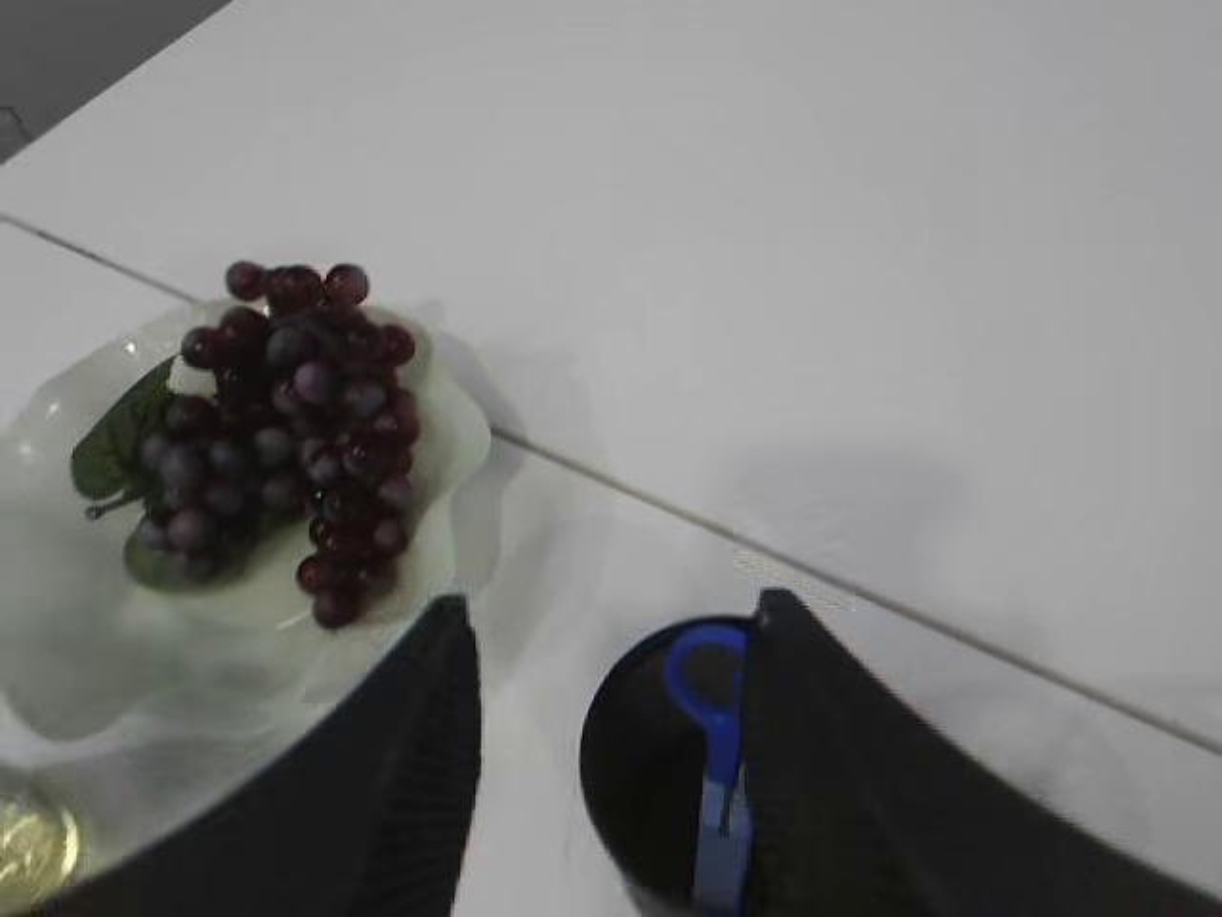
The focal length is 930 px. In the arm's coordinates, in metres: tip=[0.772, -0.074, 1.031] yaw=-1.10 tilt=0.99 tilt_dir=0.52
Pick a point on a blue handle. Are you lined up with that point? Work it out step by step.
Blue handle: at (718, 721)
Going straight down, the gripper lands at: (654, 870)
Gap right in the image ≈ 0.022 m
Gap up in the image ≈ 0.029 m
Image right, in the arm's axes = (cos(yaw), sin(yaw)) = (cos(-1.10), sin(-1.10)) = (0.454, -0.891)
Image up, in the arm's axes = (-sin(yaw), cos(yaw)) = (0.891, 0.454)
Move = gap right × image right + gap up × image up = 0.022 × (0.454, -0.891) + 0.029 × (0.891, 0.454) = (0.036, -0.006) m
Goal = tip + move = (0.772, -0.074) + (0.036, -0.006) = (0.808, -0.080) m
Distance to move = √(0.036² + (-0.006)²) = 0.036 m
Lined up (within 0.02 m)? 0.036 ≥ 0.02, so no
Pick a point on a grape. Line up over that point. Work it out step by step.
Grape: at (193, 530)
Going straight down, the gripper lands at: (654, 870)
Gap right in the image ≈ -0.190 m
Gap up in the image ≈ 0.137 m
Image right, in the arm's axes = (cos(yaw), sin(yaw)) = (cos(-1.10), sin(-1.10)) = (0.454, -0.891)
Image up, in the arm's axes = (-sin(yaw), cos(yaw)) = (0.891, 0.454)
Move = gap right × image right + gap up × image up = -0.190 × (0.454, -0.891) + 0.137 × (0.891, 0.454) = (0.036, 0.231) m
Goal = tip + move = (0.772, -0.074) + (0.036, 0.231) = (0.808, 0.157) m
Distance to move = √(0.036² + 0.231²) = 0.234 m
Lined up already (within 0.02 m)? 0.234 ≥ 0.02, so no
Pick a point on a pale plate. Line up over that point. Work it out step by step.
Pale plate: at (146, 698)
Going straight down, the gripper lands at: (654, 870)
Gap right in the image ≈ -0.183 m
Gap up in the image ≈ 0.061 m
Image right, in the arm's axes = (cos(yaw), sin(yaw)) = (cos(-1.10), sin(-1.10)) = (0.454, -0.891)
Image up, in the arm's axes = (-sin(yaw), cos(yaw)) = (0.891, 0.454)
Move = gap right × image right + gap up × image up = -0.183 × (0.454, -0.891) + 0.061 × (0.891, 0.454) = (-0.029, 0.191) m
Goal = tip + move = (0.772, -0.074) + (-0.029, 0.191) = (0.743, 0.117) m
Distance to move = √((-0.029)² + 0.191²) = 0.193 m
Lined up already (within 0.02 m)? 0.193 ≥ 0.02, so no
